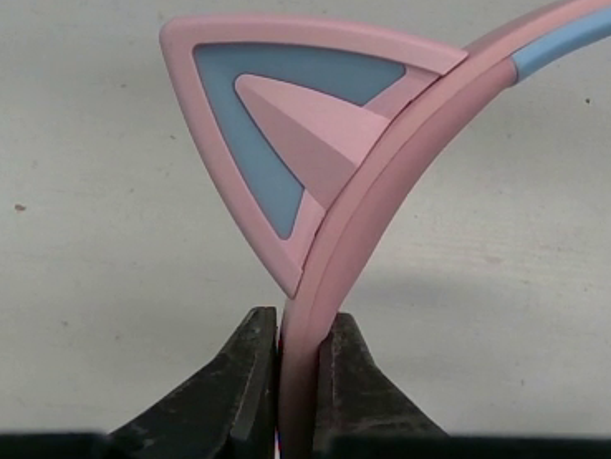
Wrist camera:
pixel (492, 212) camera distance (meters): 0.415
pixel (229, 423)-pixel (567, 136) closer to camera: pixel (229, 423)
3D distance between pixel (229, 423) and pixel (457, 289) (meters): 0.343
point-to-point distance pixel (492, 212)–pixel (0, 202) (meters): 0.314
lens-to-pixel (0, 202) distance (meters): 0.418
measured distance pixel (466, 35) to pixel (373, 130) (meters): 0.346
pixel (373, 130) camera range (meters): 0.120
